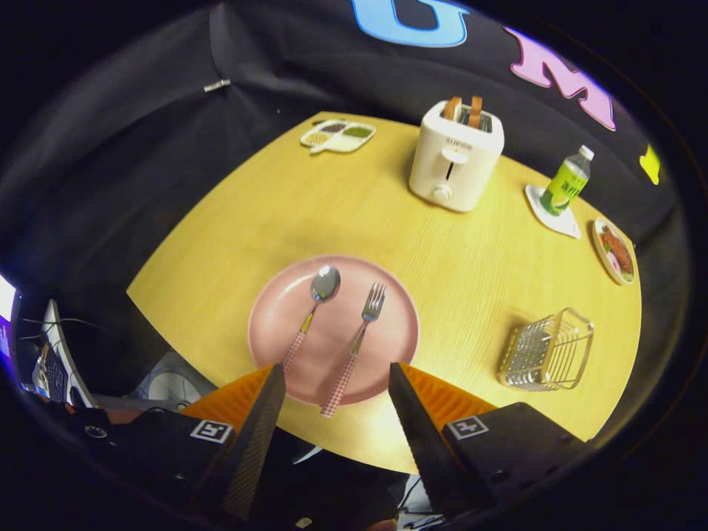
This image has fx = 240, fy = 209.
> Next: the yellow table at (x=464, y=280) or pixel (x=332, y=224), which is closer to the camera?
Pretty sure it's the yellow table at (x=464, y=280).
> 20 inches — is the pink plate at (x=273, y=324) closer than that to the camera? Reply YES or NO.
YES.
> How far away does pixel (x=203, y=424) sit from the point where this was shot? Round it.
I'd estimate 2 inches.
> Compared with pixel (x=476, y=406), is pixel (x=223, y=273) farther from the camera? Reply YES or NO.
YES.
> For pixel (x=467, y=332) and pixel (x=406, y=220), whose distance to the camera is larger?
It would be pixel (x=406, y=220).
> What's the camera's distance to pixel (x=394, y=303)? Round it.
Roughly 12 inches.
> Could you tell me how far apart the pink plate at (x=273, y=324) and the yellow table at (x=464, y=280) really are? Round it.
My estimate is 11 inches.
